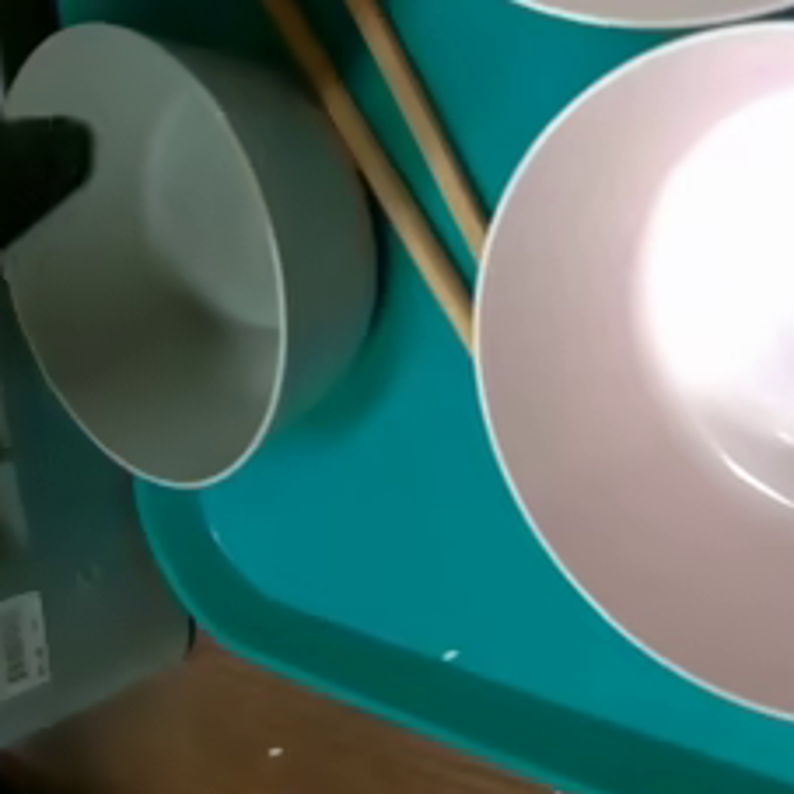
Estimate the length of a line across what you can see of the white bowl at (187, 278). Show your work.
Actual size: about 11.3 cm
Opposite edges: (184, 487), (193, 50)
Size in pixels = sqrt((193 - 184)^2 + (487 - 50)^2) = 437 px
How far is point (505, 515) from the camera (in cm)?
29.2
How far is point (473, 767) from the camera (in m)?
0.330
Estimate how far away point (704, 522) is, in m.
0.232
